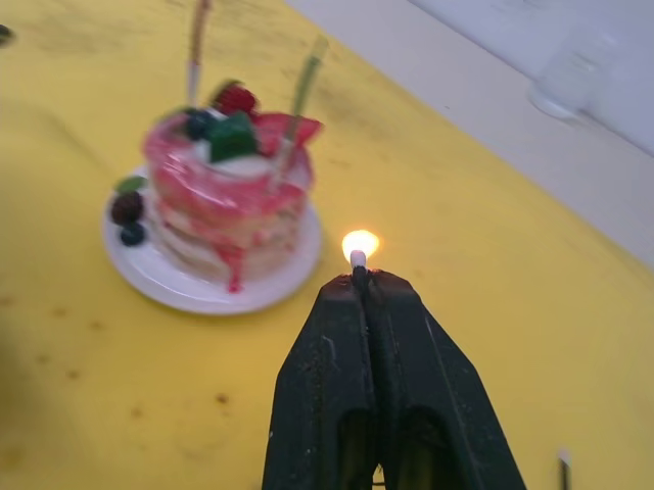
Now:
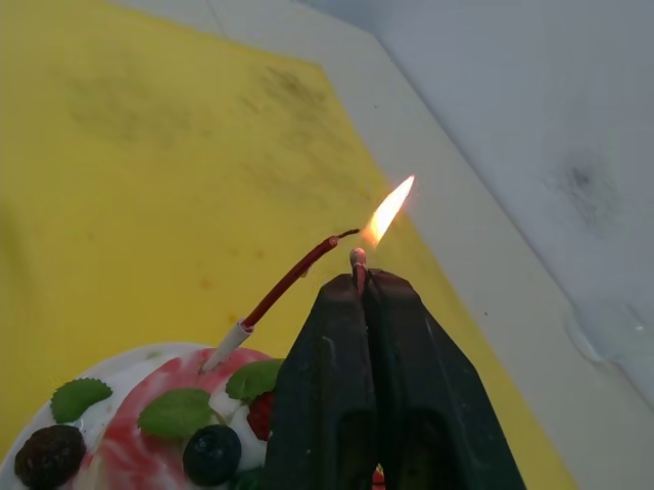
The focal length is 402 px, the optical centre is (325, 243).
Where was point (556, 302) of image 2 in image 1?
[516, 87]
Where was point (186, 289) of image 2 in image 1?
hidden
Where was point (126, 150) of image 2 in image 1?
[89, 61]
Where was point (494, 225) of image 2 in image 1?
[440, 42]
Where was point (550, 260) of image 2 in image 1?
[504, 56]
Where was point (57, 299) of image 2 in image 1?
[86, 154]
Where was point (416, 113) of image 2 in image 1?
out of view
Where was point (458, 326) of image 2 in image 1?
[414, 115]
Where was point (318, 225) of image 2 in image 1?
[265, 72]
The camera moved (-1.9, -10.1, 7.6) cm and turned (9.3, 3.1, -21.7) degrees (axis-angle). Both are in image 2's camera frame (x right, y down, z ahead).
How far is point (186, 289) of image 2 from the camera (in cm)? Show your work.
In image 1: hidden, so can't triangulate
Depth by eye ≈ 22.8 cm
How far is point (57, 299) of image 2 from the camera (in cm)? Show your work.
In image 1: (86, 154)
Lens distortion: small
Without the rotation = (86, 154) rotated by (-9.3, -3.1, 21.7) degrees = (104, 133)
Parallax in y = 133 - 299 = -166 px
Pixels from centre = 133 - 243 = -110 px
Depth = (focal length × move down - pixels from centre × move ahead) / parallax = (402 × (-10.1) - (-110) × 7.6) / (-166) = (-4060.2 - (-836)) / (-166) = -3224.2 / (-166) = 19.4 cm
